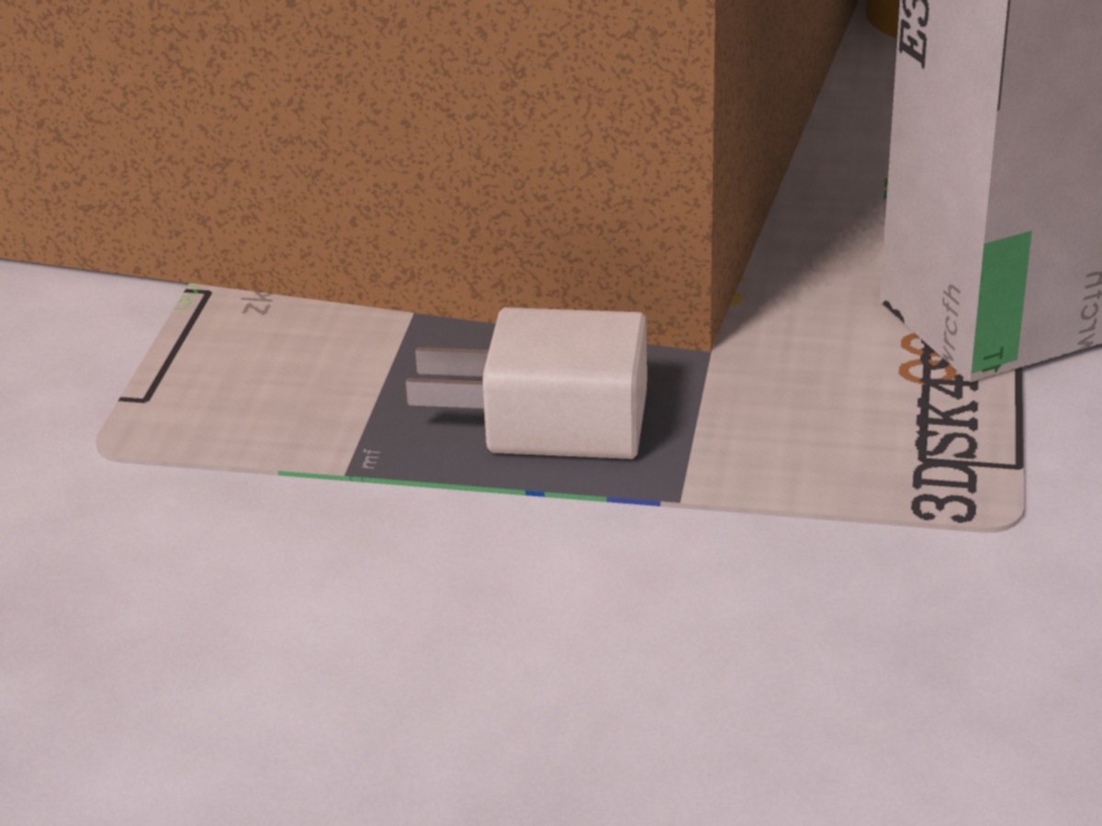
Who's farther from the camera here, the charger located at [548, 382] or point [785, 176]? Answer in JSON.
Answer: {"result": "point [785, 176]"}
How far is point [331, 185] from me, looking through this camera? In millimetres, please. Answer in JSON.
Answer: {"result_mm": 505}
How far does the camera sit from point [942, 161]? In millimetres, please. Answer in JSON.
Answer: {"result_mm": 471}
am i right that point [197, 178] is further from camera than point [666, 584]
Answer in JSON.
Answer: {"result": true}
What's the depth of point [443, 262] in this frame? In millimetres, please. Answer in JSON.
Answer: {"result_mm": 508}
